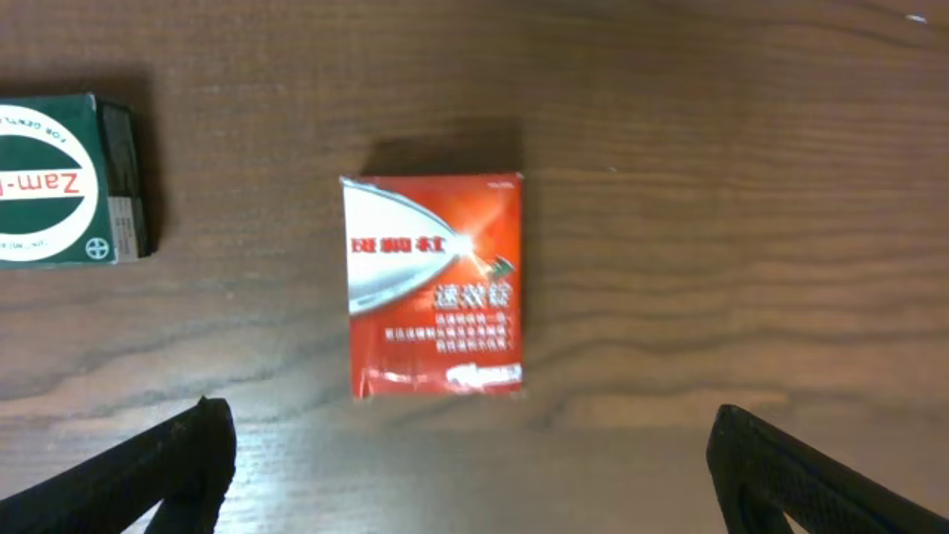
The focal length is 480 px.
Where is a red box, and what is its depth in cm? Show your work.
Position in the image: (433, 224)
Edges: (431, 177), (436, 392)
Apparent span = sqrt((436 - 431)**2 + (392 - 177)**2) = 215 px
Actual span ~ 8.4 cm
Distance = focal length * actual span / apparent span = 480 * 8.4 / 215 = 18.8 cm
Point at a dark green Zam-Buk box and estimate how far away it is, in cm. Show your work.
Position in the image: (70, 187)
Edges: (66, 97), (74, 263)
Apparent span = sqrt((74 - 66)**2 + (263 - 97)**2) = 166 px
Actual span ~ 6.1 cm
Distance = focal length * actual span / apparent span = 480 * 6.1 / 166 = 17.6 cm
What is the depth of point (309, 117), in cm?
20.7
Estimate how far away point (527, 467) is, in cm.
23.3
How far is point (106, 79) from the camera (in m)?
0.198
